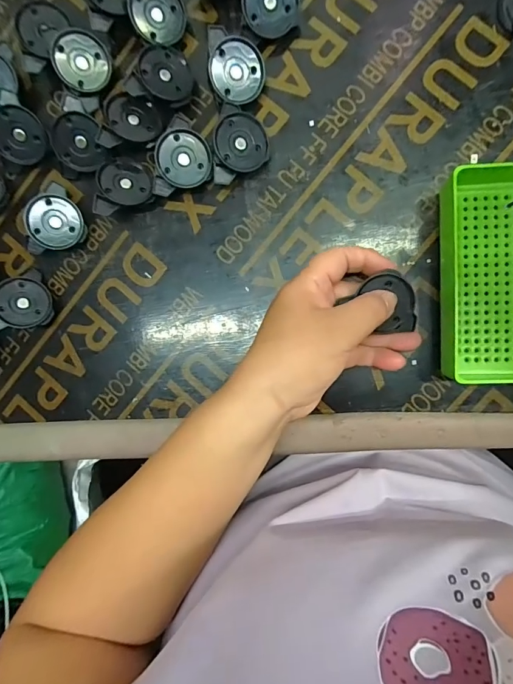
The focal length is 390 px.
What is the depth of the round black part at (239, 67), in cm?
29.3
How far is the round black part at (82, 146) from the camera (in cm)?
31.1
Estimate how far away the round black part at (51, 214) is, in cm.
31.9
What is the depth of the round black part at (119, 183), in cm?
30.7
